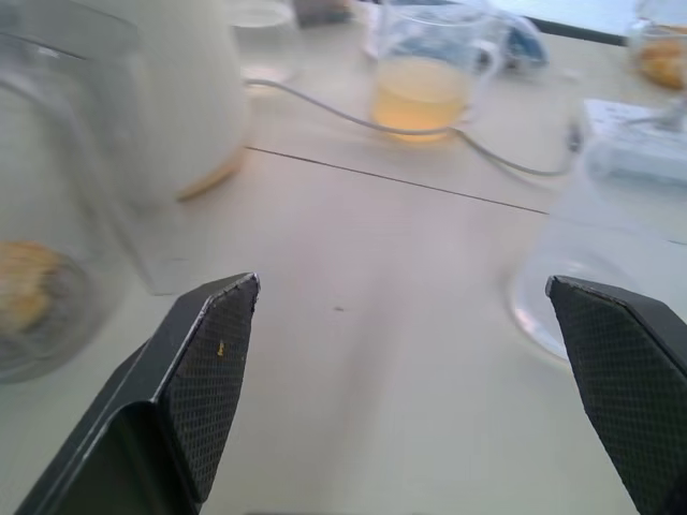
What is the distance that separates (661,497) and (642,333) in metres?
0.025

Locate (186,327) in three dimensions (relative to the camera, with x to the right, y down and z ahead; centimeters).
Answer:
(-2.4, 1.1, 6.8)

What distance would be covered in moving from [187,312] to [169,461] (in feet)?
0.076

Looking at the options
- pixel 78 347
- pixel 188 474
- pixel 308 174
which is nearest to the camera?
pixel 188 474

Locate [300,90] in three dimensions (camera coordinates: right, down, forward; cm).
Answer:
(-4.0, -17.5, 44.3)

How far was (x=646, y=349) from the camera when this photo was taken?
0.067 metres

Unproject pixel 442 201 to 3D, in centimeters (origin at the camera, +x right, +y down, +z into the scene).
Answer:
(8.7, -4.7, 35.3)

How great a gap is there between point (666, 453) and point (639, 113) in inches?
18.24

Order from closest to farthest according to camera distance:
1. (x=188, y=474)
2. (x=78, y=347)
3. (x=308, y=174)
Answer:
1. (x=188, y=474)
2. (x=78, y=347)
3. (x=308, y=174)

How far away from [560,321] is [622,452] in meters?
0.030

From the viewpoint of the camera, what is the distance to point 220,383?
0.076 meters

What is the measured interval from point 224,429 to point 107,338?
208mm

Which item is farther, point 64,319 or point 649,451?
point 64,319

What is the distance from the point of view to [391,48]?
0.363 meters

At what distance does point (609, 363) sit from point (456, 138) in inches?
14.41

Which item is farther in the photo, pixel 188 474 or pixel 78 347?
pixel 78 347

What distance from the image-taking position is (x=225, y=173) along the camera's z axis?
34.3cm

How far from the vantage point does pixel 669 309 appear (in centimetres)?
7.3

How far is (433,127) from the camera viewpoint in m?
0.395

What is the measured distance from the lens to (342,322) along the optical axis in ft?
0.877

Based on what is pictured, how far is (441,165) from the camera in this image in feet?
1.255

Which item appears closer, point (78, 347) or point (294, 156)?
point (78, 347)

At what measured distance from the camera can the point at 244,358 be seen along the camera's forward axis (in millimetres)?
91
